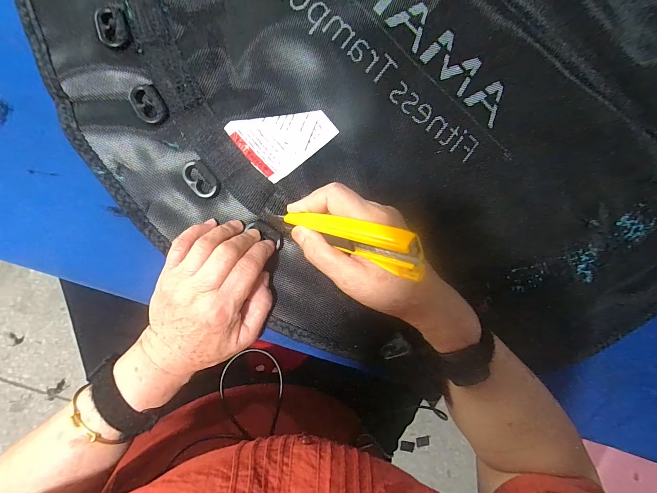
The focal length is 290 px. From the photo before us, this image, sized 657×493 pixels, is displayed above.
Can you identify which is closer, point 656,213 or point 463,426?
point 463,426

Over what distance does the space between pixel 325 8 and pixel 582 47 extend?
0.306 meters

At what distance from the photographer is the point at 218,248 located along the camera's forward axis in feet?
0.799

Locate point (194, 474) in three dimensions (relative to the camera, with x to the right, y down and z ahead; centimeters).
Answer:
(-8.7, 14.9, 19.0)

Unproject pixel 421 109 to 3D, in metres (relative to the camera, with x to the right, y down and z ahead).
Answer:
(0.103, -0.152, 0.322)

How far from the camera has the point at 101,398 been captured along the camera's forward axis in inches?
9.74

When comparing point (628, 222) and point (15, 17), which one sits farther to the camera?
point (628, 222)

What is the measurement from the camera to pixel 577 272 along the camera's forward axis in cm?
34.7

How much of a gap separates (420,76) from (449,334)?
0.272 metres

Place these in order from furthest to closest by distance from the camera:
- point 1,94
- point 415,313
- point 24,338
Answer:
1. point 24,338
2. point 1,94
3. point 415,313

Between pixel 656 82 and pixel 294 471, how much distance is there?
0.594 metres

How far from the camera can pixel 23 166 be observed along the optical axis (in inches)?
10.57

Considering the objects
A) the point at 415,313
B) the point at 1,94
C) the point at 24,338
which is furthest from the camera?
the point at 24,338

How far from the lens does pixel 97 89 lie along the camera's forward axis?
27.9 cm

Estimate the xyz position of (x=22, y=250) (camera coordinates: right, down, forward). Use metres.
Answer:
(-0.286, 0.003, 0.271)

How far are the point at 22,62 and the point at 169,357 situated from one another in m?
0.310

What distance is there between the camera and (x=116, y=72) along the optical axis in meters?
0.281

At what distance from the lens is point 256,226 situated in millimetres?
296

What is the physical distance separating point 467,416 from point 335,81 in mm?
363

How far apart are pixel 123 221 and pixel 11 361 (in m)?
1.043

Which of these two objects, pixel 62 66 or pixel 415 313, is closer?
pixel 415 313

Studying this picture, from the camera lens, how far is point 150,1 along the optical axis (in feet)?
0.946

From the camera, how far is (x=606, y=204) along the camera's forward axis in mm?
336
